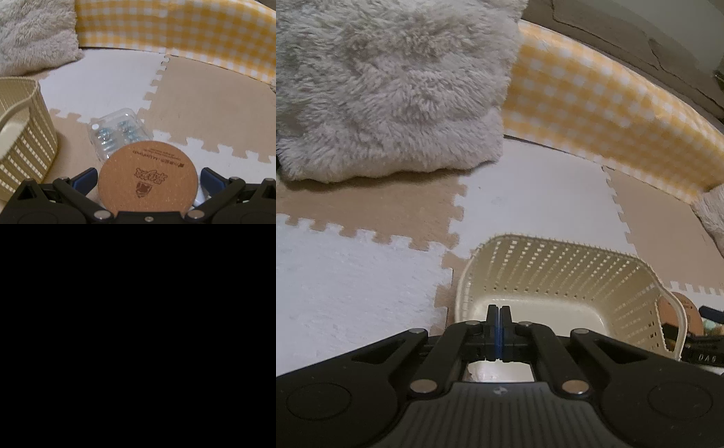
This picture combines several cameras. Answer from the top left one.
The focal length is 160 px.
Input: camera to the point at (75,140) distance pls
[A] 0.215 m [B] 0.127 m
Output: A
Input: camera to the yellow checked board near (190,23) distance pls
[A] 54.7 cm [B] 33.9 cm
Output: B
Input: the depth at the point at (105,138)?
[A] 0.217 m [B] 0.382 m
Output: A
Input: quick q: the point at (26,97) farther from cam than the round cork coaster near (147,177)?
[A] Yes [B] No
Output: A
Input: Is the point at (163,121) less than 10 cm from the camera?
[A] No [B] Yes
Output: A
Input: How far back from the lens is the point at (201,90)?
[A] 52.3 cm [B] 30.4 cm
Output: B
